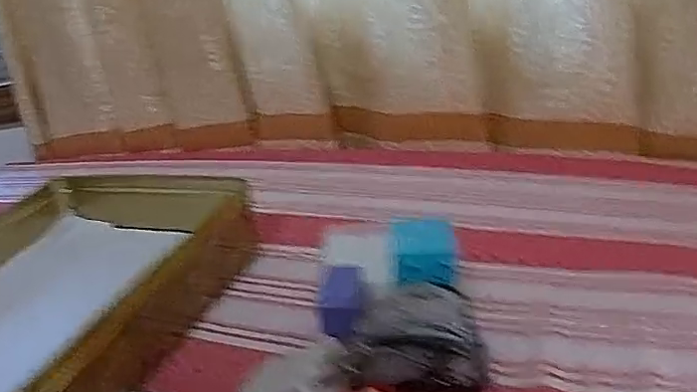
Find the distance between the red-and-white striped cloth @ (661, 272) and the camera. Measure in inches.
It's about 14.2 in away.
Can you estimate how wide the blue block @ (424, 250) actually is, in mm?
roughly 31 mm
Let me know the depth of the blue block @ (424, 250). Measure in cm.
About 28.8 cm from the camera.
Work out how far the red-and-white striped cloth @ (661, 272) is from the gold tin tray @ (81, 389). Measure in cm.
Just about 35.1 cm.
